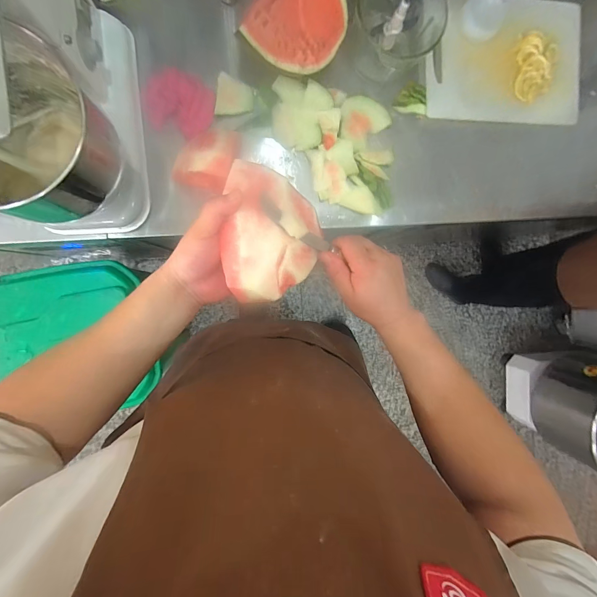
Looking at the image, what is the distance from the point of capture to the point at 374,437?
0.27 m

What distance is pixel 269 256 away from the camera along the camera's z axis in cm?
35.7

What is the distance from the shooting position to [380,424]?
0.964ft

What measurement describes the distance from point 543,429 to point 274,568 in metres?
1.66

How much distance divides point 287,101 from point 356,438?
0.65m

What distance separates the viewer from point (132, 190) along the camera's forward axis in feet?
1.93

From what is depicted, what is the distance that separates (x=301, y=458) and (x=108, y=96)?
70.2cm

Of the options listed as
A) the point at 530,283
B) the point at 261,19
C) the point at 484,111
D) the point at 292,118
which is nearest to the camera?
the point at 261,19

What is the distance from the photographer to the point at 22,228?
608 millimetres

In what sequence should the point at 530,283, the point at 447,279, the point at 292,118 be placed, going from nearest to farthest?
the point at 292,118
the point at 530,283
the point at 447,279

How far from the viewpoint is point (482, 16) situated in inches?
26.58

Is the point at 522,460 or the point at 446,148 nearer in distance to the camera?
the point at 522,460

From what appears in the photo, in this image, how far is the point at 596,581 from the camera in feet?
0.75

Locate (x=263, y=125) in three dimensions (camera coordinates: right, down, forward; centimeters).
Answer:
(-7.4, -36.6, 64.5)

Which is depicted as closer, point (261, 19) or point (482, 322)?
point (261, 19)

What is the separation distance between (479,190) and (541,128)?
0.20 metres

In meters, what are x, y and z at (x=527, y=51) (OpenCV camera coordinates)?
(0.536, -0.578, 0.700)

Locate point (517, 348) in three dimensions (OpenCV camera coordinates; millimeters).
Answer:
(1210, 277, 1667)

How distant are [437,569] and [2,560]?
230mm

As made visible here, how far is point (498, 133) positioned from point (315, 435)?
852 mm

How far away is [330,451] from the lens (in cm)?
24.2

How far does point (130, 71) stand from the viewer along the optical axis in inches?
23.98
